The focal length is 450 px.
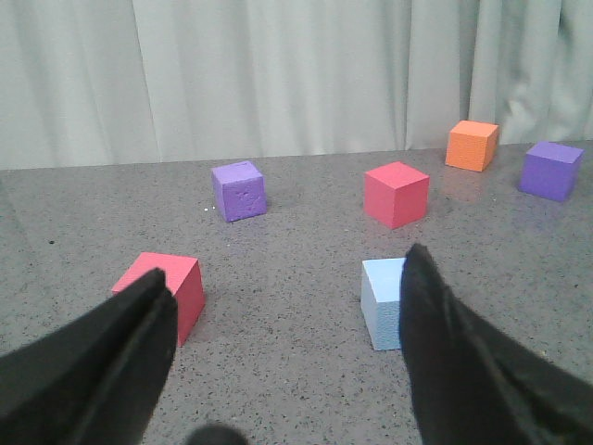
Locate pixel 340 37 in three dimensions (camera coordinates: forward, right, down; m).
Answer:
(0.734, 0.070, -0.264)

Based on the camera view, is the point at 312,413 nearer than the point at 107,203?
Yes

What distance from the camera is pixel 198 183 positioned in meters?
0.740

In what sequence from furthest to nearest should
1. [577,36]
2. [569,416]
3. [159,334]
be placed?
[577,36] → [159,334] → [569,416]

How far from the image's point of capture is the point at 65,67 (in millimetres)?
743

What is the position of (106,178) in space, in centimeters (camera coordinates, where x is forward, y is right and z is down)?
(77.2, -32.3, -4.0)

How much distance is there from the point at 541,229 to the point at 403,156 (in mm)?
276

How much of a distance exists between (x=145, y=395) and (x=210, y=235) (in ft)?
1.687

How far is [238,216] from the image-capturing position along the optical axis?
2.070ft

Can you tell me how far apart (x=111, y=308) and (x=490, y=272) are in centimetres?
49.8

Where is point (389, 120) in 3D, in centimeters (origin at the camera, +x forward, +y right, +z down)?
(80.4, 16.3, -14.3)

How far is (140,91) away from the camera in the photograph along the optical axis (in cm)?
76.0

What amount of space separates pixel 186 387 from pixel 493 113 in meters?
0.674

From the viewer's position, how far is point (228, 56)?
74.3 centimetres

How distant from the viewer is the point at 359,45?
0.741 m

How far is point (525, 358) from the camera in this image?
76mm

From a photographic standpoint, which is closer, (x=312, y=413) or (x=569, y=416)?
(x=569, y=416)

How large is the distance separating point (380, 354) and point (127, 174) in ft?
1.799

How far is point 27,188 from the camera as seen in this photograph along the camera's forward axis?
0.749 metres

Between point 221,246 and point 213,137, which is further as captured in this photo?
point 213,137

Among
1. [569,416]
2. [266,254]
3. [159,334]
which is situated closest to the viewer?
[569,416]

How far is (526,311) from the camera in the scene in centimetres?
45.5
